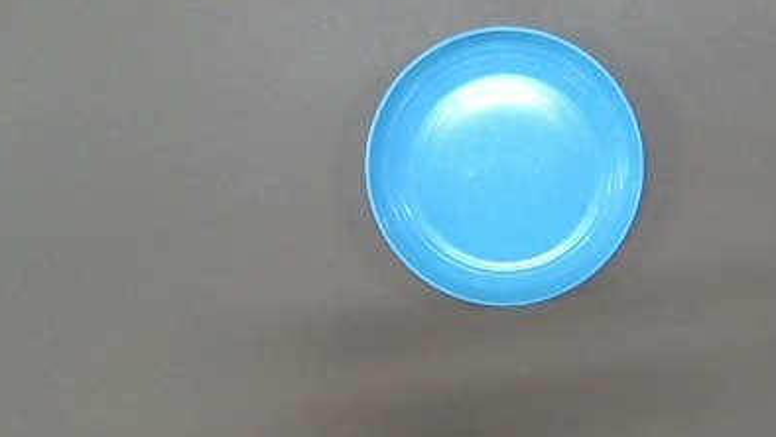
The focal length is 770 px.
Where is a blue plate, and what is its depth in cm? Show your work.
Position in the image: (505, 148)
Edge pixels: (367, 166), (643, 166)
Size in the image = 643 - 367 = 276 px
True size ≈ 19.6 cm
Distance from the camera = focal length · true size / size in the image = 770 · 19.6 / 276 = 54.7 cm
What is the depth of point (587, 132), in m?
0.55
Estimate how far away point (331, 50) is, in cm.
54.8
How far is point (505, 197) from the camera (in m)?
0.56
